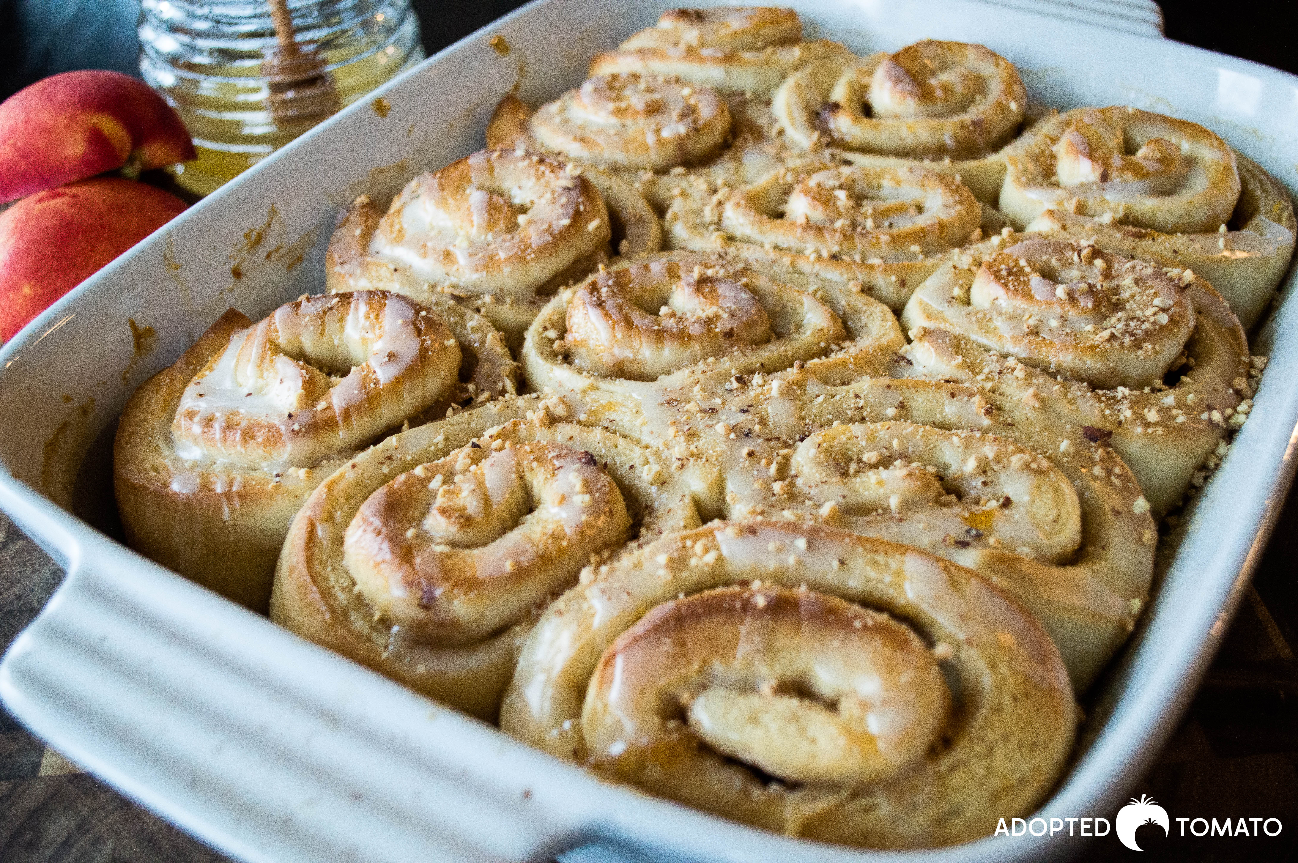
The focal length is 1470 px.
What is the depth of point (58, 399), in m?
0.302
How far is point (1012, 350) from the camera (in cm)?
32.1
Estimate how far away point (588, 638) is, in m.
0.253
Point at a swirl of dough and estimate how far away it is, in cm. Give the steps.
Pixel: (801, 685)
Edges: (525, 650), (1074, 720)
Apparent span = √((1074 − 525)² + (720 − 650)²) = 553 px
Actual span ≈ 9.0 cm
Depth = focal length × actual span ÷ apparent span = 1470 × 9.0 ÷ 553 = 23.9 cm
